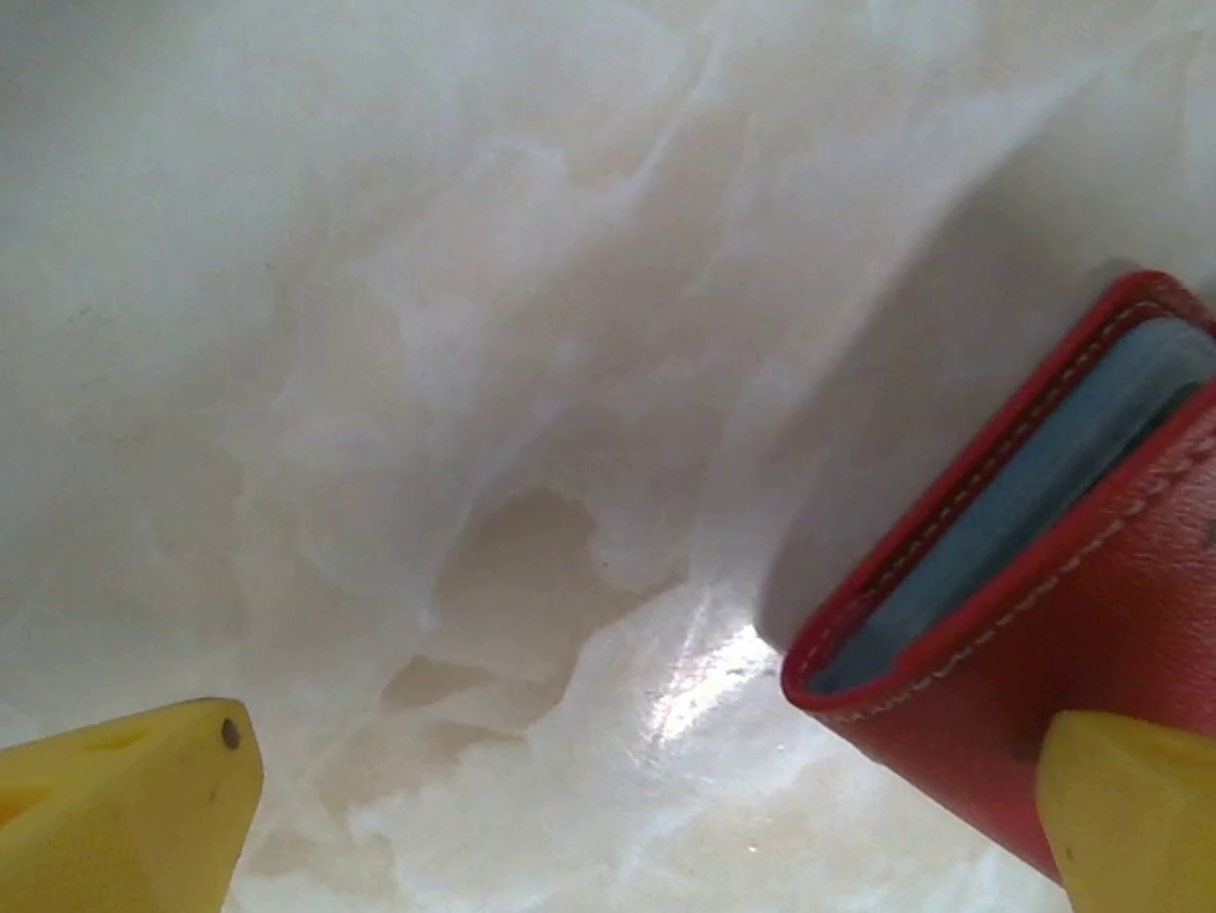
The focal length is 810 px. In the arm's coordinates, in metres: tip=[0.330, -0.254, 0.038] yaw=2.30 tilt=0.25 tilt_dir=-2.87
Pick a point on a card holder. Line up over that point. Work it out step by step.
Card holder: pixel (1108, 548)
Going straight down, the gripper lands at: (631, 654)
Error right in the picture ≈ 0.047 m
Error up in the picture ≈ 0.027 m
Picture right, in the arm's axes = (cos(yaw), sin(yaw)) = (cos(2.30), sin(2.30)) = (-0.666, 0.746)
Picture up, in the arm's axes = (-sin(yaw), cos(yaw)) = (-0.746, -0.666)
Move = error right × picture right + error up × picture up = 0.047 × (-0.666, 0.746) + 0.027 × (-0.746, -0.666) = (-0.051, 0.017) m
Goal = tip + move = (0.330, -0.254) + (-0.051, 0.017) = (0.279, -0.237) m
Length of the move = √((-0.051)² + 0.017²) = 0.054 m
Lined up already (within 0.02 m)? 0.054 ≥ 0.02, so no
